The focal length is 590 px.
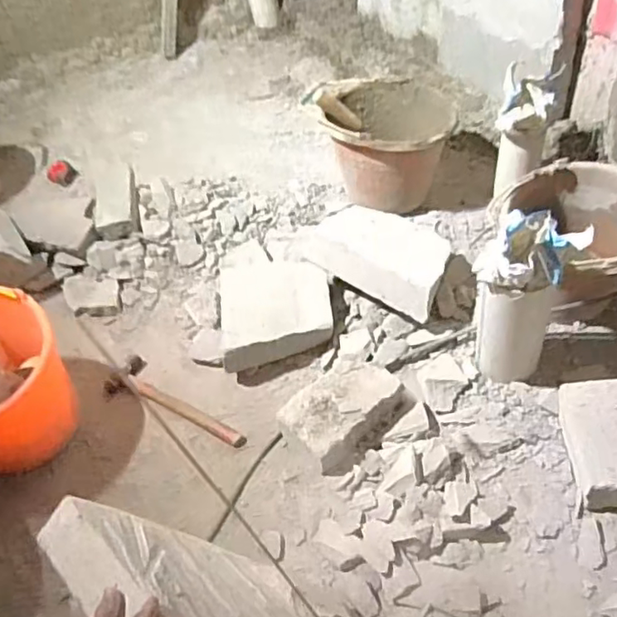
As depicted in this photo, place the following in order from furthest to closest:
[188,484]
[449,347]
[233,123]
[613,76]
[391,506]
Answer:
[233,123], [613,76], [449,347], [188,484], [391,506]

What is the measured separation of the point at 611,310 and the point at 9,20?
1.753 m

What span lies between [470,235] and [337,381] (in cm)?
51.1

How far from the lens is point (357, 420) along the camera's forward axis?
94.1cm

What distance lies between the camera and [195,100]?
1.871m

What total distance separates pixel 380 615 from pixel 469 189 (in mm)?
1042

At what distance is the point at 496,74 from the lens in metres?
1.424

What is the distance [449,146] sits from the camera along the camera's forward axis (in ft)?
4.857

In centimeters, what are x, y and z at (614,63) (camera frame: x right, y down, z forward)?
(62.4, -47.9, 123.4)

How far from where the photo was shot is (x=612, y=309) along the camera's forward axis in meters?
1.107

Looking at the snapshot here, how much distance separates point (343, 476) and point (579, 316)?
1.894 ft

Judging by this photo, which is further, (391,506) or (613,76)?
(613,76)

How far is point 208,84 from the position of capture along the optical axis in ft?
6.340

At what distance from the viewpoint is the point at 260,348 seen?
1.075 metres

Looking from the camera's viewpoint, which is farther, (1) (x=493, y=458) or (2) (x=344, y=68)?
(2) (x=344, y=68)

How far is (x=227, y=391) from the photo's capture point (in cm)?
111.2

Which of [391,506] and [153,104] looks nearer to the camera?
[391,506]

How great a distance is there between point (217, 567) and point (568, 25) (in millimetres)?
1239

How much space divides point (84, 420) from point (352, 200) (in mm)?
736

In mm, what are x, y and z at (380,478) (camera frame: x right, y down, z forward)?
(119, 280, 909)

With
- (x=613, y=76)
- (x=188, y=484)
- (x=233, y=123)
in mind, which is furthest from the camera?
(x=233, y=123)

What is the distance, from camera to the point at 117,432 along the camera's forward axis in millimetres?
1136

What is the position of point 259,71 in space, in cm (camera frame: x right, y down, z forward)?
(-12.6, -67.5, 192.3)
